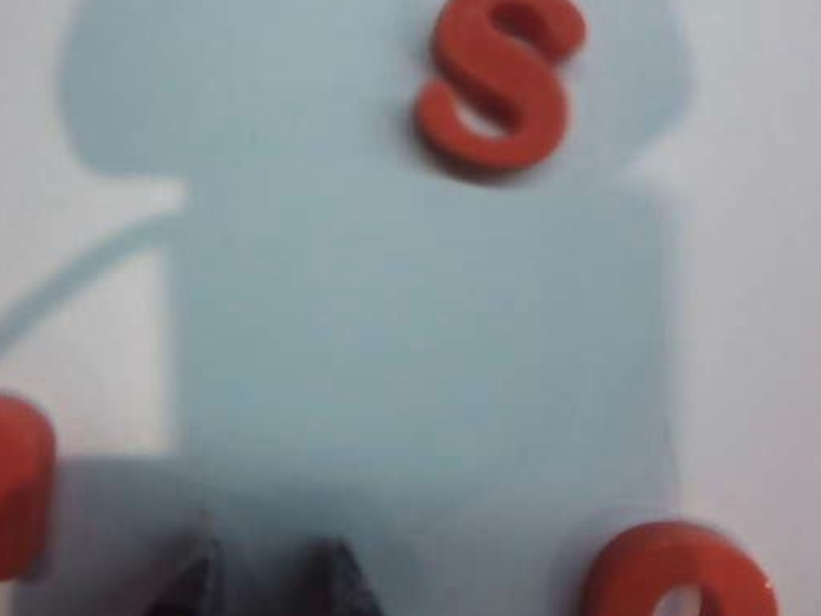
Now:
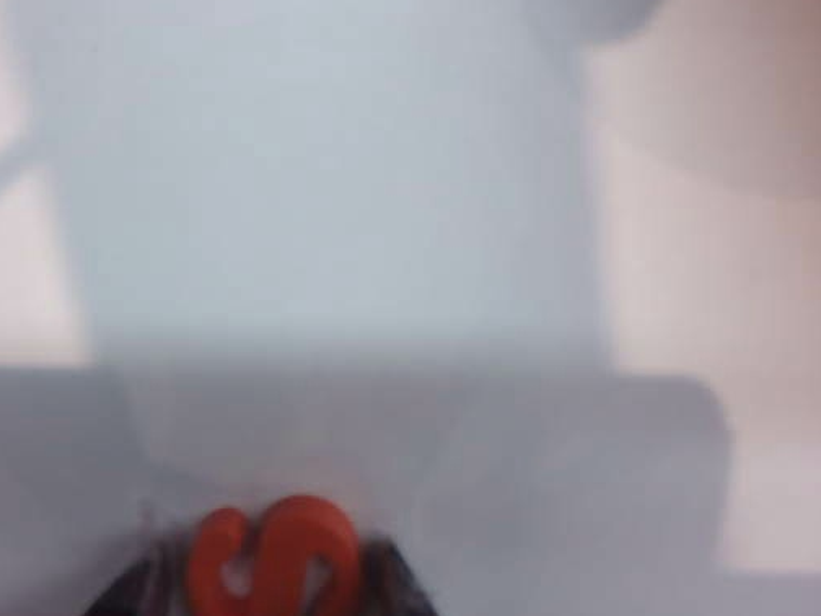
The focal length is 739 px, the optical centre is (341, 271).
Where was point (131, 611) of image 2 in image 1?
on the gripper
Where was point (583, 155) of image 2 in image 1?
out of view
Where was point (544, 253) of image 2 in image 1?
out of view
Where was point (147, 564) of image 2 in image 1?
on the gripper
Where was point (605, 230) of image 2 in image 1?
out of view
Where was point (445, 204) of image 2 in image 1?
out of view
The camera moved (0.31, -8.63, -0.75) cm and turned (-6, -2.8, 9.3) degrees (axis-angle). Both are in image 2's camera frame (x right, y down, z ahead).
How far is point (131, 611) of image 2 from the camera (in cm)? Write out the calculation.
In image 1: it moves with the camera, so can't triangulate
Depth ≈ 8.1 cm
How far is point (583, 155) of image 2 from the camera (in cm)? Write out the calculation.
In image 1: out of view, so can't triangulate
Depth ≈ 8.7 cm
